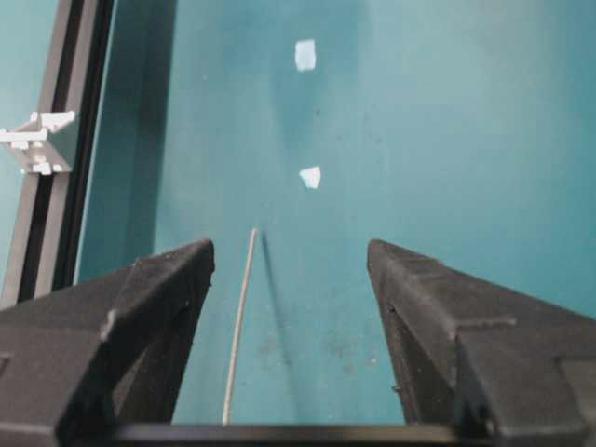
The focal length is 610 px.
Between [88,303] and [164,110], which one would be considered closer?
[88,303]

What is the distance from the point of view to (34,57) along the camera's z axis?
323 millimetres

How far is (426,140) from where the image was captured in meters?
0.300

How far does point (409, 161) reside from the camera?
29.6 cm

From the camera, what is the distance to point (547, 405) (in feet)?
0.225

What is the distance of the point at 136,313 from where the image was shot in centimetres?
9.1

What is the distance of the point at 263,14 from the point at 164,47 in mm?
57

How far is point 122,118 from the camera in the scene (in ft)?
1.010

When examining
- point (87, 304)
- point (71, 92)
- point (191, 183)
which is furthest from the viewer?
point (191, 183)

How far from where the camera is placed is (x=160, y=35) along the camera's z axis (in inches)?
12.90

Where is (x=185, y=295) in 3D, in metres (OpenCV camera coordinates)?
(-0.022, 0.013, 0.124)

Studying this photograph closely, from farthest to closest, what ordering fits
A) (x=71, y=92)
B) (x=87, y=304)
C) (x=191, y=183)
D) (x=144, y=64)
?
(x=144, y=64) > (x=191, y=183) > (x=71, y=92) > (x=87, y=304)

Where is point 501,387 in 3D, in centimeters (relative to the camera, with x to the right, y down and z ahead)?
(2.5, 1.8, 7.2)

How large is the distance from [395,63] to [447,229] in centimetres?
9.7

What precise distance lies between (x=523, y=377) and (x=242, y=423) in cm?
19.2

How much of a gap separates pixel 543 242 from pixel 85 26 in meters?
0.237

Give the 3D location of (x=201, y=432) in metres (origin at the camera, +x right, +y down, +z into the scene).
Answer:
(-0.011, 0.023, 0.070)

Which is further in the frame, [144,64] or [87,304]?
[144,64]

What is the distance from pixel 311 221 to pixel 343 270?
0.028 meters

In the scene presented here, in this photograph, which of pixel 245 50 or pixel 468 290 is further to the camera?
pixel 245 50

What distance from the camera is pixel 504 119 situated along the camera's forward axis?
304 millimetres

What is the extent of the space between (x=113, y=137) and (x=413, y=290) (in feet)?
0.776

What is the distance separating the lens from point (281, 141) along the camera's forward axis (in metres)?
0.302
